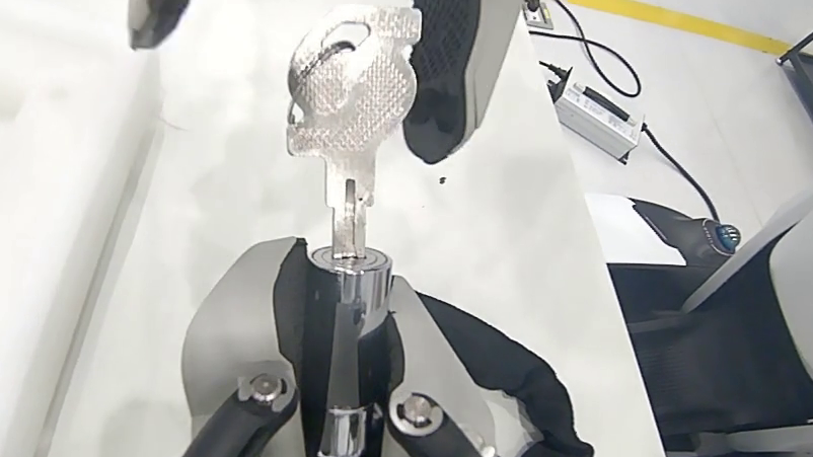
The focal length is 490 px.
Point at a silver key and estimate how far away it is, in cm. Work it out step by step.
Pixel: (353, 84)
Edge pixels: (288, 126), (390, 134)
Size in pixels = √((390 − 288)² + (134 − 126)²) = 102 px
True size ≈ 2.2 cm
Distance from the camera = focal length × true size ÷ size in pixels = 490 × 2.2 ÷ 102 = 10.6 cm
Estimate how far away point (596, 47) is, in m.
1.52
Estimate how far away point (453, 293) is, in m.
0.30
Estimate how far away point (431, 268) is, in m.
0.30
